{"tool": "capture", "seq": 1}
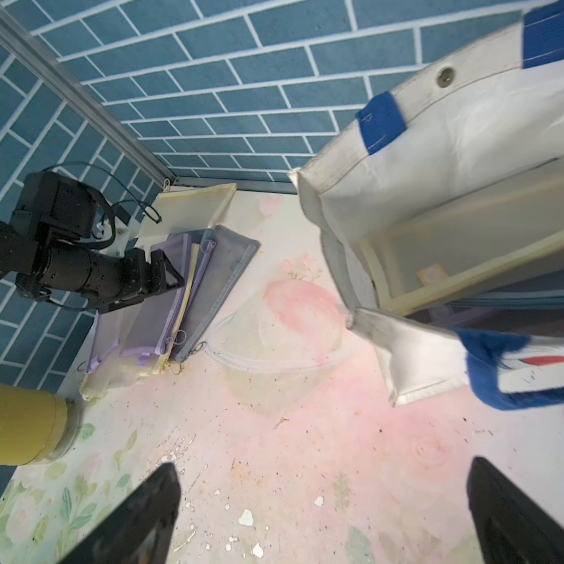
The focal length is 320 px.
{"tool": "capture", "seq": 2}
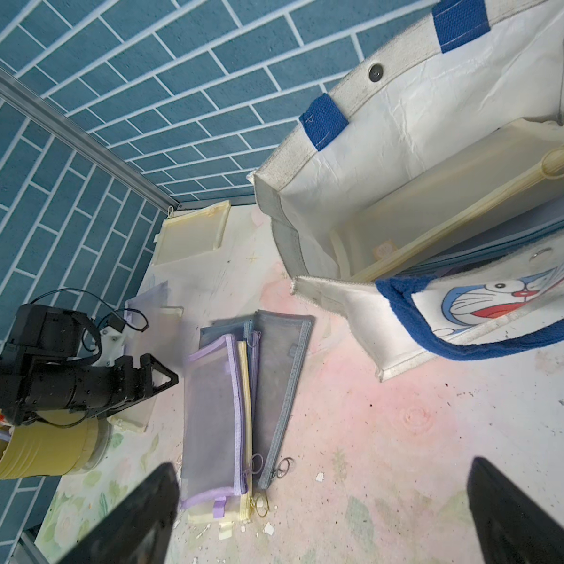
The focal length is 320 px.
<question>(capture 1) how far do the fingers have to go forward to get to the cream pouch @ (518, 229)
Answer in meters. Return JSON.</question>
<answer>{"estimate_m": 0.209}</answer>
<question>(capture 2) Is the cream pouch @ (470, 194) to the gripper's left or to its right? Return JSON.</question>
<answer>{"estimate": "right"}</answer>
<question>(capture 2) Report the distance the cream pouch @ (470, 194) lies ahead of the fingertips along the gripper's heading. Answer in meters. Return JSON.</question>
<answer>{"estimate_m": 0.245}</answer>
